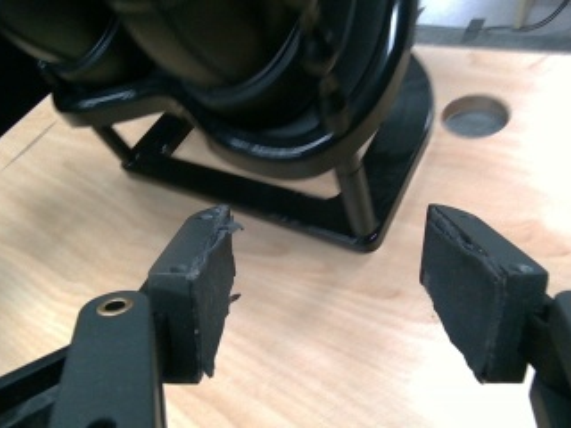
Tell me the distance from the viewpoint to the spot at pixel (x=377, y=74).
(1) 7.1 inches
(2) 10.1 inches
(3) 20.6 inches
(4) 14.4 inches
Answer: (1) 7.1 inches
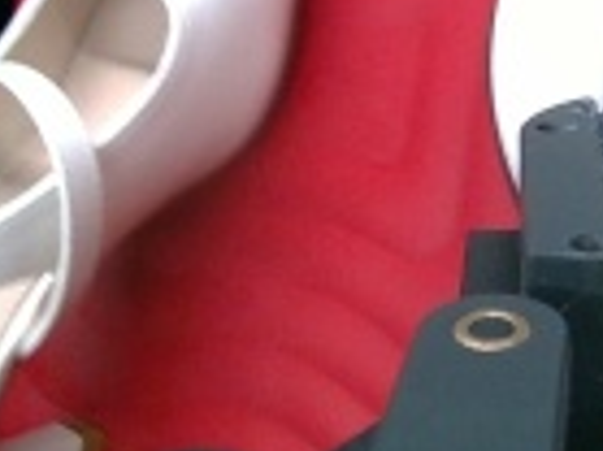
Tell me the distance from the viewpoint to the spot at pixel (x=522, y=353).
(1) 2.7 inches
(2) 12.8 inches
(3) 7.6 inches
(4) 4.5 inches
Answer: (1) 2.7 inches
